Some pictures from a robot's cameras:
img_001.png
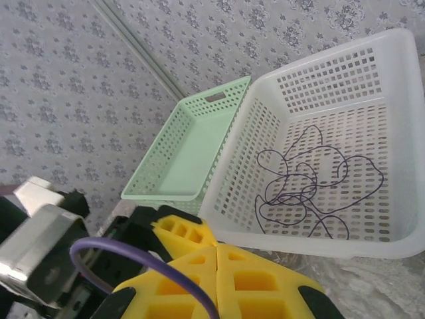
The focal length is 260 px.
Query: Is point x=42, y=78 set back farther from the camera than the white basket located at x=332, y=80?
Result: yes
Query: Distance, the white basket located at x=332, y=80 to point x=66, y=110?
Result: Approximately 0.679 m.
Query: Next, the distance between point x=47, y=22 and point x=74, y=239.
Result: Looks like 0.769 m.
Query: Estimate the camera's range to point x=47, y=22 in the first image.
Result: Looks like 0.685 m.
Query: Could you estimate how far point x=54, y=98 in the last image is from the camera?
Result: Around 0.703 m.
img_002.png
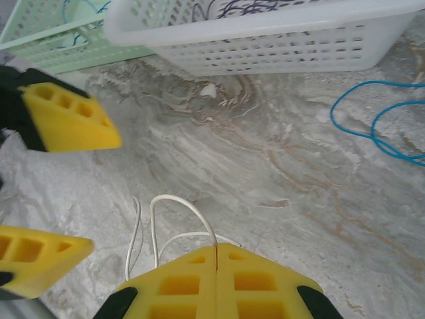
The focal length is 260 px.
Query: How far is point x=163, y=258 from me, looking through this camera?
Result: Estimated at 0.248 m.
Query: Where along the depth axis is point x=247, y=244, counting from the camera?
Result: That's 0.221 m.
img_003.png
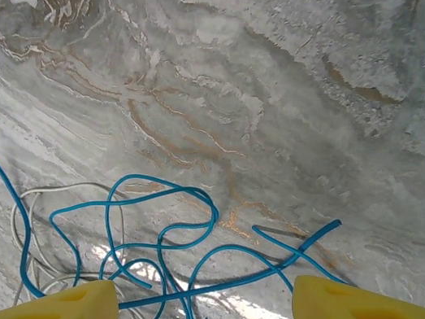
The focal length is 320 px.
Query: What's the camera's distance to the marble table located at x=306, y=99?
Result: The camera is 0.154 m from the marble table located at x=306, y=99.
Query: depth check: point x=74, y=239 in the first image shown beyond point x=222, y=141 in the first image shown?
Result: no
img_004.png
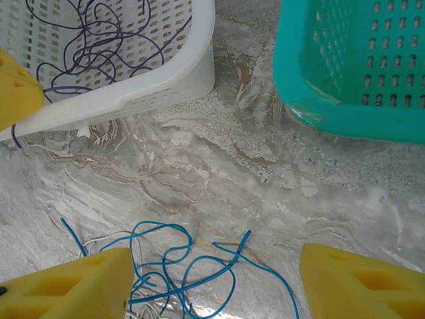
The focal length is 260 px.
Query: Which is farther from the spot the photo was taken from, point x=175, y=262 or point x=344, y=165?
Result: Point x=175, y=262.
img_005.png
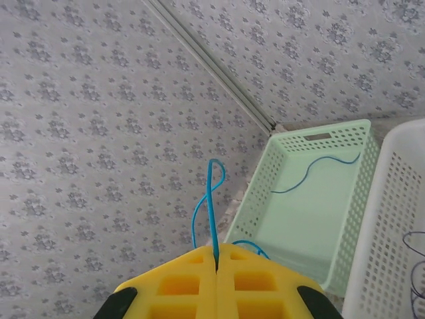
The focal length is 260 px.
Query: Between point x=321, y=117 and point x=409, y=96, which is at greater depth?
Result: That's point x=321, y=117.
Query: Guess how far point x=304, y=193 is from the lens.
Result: 0.608 m or so.
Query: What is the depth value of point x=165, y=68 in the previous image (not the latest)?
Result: About 0.142 m.
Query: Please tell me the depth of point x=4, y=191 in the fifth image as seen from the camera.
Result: That's 0.556 m.
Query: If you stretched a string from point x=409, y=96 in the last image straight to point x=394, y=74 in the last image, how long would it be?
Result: Roughly 0.065 m in a straight line.
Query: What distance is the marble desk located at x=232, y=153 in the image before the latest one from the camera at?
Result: 0.231 m.
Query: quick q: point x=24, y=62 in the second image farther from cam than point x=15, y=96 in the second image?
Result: yes
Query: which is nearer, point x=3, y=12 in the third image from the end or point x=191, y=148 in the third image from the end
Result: Point x=191, y=148 in the third image from the end, by the look of it.
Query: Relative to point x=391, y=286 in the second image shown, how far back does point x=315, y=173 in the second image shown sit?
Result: by 0.044 m
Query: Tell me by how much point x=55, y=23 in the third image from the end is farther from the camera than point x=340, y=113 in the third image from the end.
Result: Approximately 0.044 m.
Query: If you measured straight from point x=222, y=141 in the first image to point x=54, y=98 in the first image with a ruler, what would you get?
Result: 0.517 m
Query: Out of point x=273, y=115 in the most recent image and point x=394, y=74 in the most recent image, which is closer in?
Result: Point x=394, y=74 in the most recent image is closer.
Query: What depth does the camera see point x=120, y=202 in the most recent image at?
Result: Looks like 0.684 m.
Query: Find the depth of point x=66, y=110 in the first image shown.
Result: Looks like 0.723 m.
